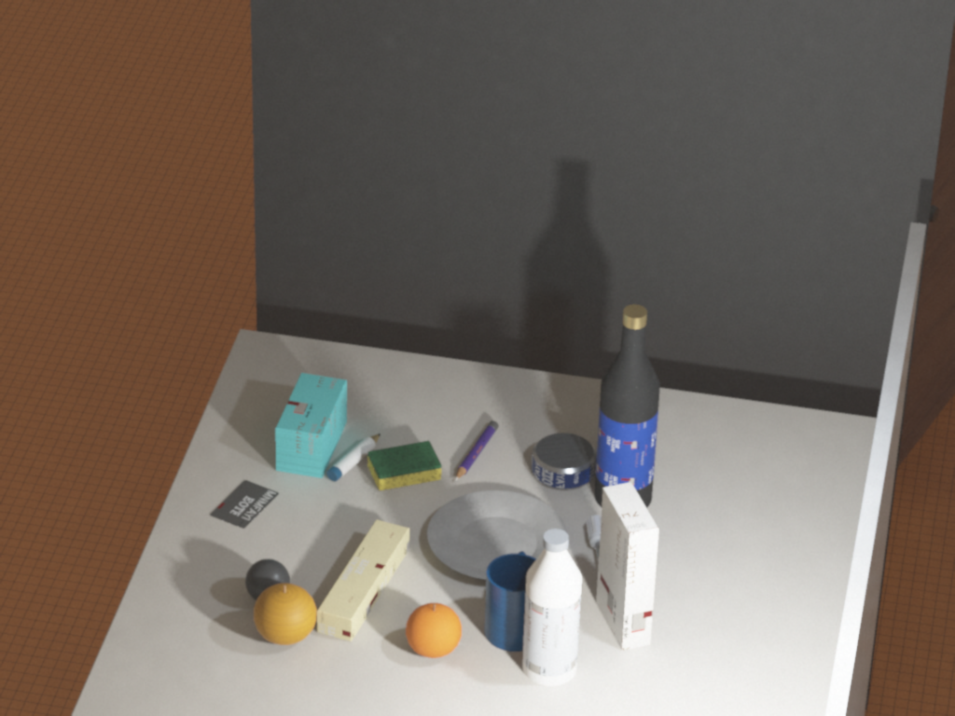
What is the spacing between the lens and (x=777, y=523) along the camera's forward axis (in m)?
4.385

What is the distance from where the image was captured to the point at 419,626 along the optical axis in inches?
162.38

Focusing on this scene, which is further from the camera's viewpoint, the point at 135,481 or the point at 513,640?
the point at 135,481

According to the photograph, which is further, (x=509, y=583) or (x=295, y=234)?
(x=295, y=234)

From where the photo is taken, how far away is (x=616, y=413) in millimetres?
4297

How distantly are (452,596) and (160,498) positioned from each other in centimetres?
126.0

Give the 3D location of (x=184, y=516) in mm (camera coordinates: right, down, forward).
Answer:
(-381, 206, 4367)

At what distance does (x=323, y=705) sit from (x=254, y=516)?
37.2 cm

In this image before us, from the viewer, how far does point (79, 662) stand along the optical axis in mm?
5099

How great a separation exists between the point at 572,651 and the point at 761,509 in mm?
427

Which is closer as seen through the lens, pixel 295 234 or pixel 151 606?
pixel 151 606

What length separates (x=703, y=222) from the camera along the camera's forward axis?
459.5 centimetres

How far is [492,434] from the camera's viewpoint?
4510mm

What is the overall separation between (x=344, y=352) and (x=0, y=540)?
36.38 inches

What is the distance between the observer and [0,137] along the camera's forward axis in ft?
20.511

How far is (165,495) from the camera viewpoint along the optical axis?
213.51 inches

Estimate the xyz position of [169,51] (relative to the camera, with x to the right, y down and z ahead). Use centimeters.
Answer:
(-59.6, -59.3, 650.8)

